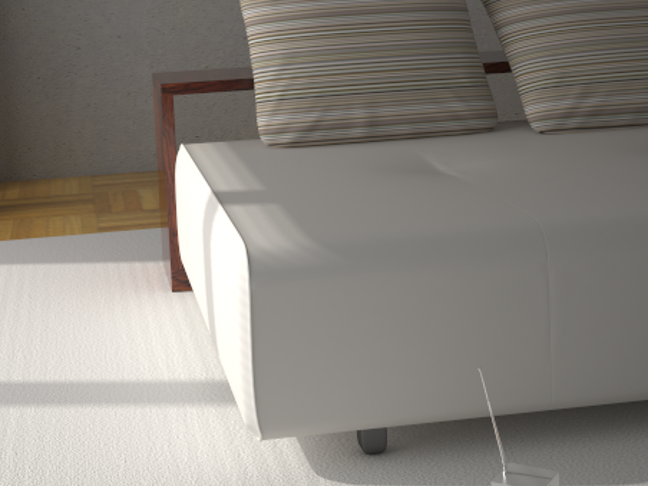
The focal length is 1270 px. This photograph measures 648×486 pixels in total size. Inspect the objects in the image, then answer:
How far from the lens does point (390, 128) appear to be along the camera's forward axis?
4.06m

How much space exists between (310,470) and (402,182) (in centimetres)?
85

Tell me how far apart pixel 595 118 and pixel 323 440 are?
157 centimetres

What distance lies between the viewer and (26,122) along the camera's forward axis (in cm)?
649

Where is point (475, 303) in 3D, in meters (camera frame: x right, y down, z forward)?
(0.33, 0.13, 2.87)

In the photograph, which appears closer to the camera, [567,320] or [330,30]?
[567,320]

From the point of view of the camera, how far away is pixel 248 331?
279 cm

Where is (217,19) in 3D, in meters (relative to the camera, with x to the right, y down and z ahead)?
(-0.56, -1.17, 6.57)

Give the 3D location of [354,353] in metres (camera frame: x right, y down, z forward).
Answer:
(0.07, 0.24, 2.84)

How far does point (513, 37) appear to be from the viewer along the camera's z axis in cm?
425

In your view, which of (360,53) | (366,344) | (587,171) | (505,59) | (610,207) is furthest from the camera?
(505,59)

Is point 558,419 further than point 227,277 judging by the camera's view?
Yes

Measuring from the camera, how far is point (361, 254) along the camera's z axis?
2.81 metres

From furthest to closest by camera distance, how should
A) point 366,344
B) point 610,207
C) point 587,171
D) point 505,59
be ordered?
point 505,59, point 587,171, point 610,207, point 366,344

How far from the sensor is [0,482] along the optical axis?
291 cm

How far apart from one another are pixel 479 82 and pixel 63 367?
1.60m

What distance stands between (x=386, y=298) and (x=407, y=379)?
19 cm

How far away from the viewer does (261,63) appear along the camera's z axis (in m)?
4.08

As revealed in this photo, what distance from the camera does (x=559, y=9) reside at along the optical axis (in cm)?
424

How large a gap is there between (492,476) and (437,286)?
1.38 ft

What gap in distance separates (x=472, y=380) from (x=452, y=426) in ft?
0.91

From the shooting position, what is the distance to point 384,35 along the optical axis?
4.09 metres

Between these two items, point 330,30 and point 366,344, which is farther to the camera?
point 330,30
